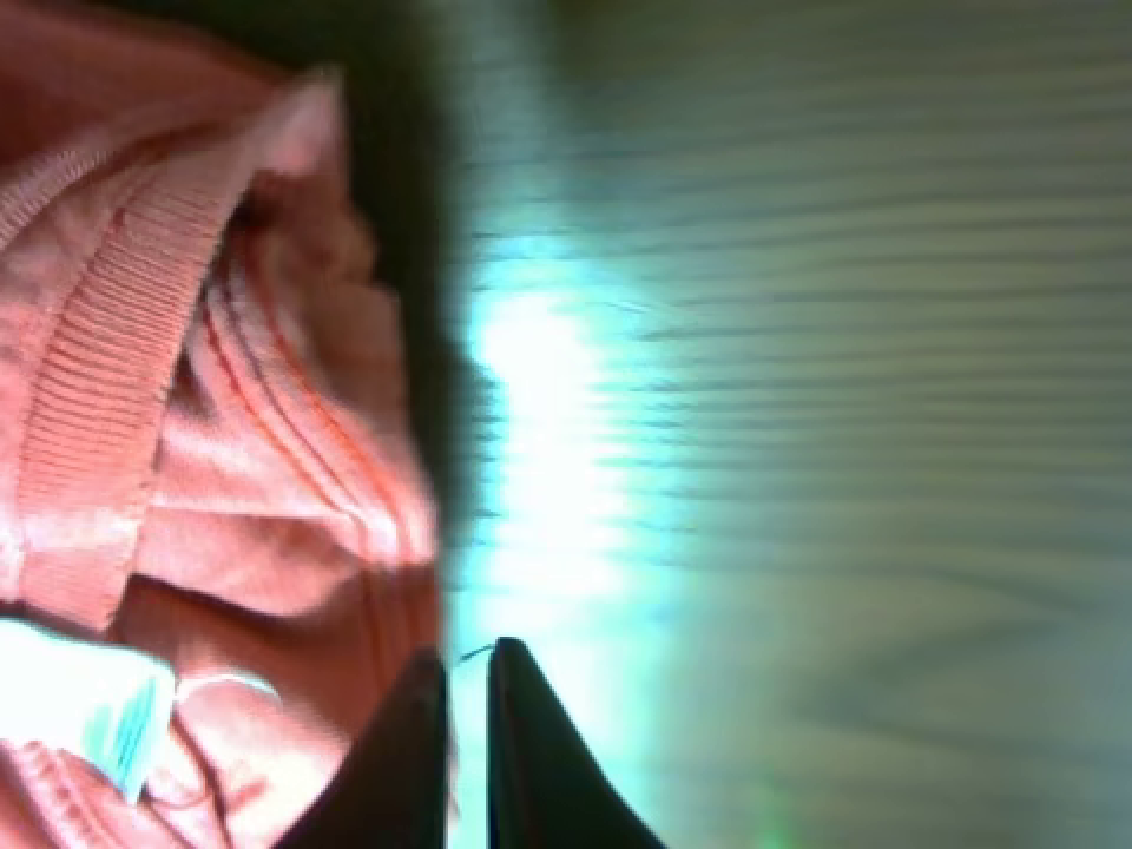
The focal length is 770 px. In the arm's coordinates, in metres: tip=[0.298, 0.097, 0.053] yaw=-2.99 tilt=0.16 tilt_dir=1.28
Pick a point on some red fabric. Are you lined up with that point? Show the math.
Red fabric: at (60, 357)
Going straight down, the gripper lands at: (489, 416)
Offset right in the image ≈ -0.046 m
Offset up in the image ≈ 0.040 m
Image right, in the arm's axes = (cos(yaw), sin(yaw)) = (cos(-2.99), sin(-2.99)) = (-0.989, -0.151)
Image up, in the arm's axes = (-sin(yaw), cos(yaw)) = (0.151, -0.989)
Move = offset right · image right + offset up · image up = -0.046 · (-0.989, -0.151) + 0.040 · (0.151, -0.989) = (0.052, -0.033) m
Goal = tip + move = (0.298, 0.097) + (0.052, -0.033) = (0.350, 0.064) m
Length of the move = √(0.052² + (-0.033)²) = 0.062 m
Lined up (within 0.02 m)? 0.062 ≥ 0.02, so no
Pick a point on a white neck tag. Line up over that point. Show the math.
White neck tag: at (43, 687)
Going straight down, the gripper lands at: (489, 416)
Offset right in the image ≈ -0.068 m
Offset up in the image ≈ -0.019 m
Image right, in the arm's axes = (cos(yaw), sin(yaw)) = (cos(-2.99), sin(-2.99)) = (-0.989, -0.151)
Image up, in the arm's axes = (-sin(yaw), cos(yaw)) = (0.151, -0.989)
Move = offset right · image right + offset up · image up = -0.068 · (-0.989, -0.151) + (-0.019) · (0.151, -0.989) = (0.064, 0.029) m
Goal = tip + move = (0.298, 0.097) + (0.064, 0.029) = (0.362, 0.126) m
Length of the move = √(0.064² + 0.029²) = 0.070 m
Already lined up (within 0.02 m)? 0.070 ≥ 0.02, so no
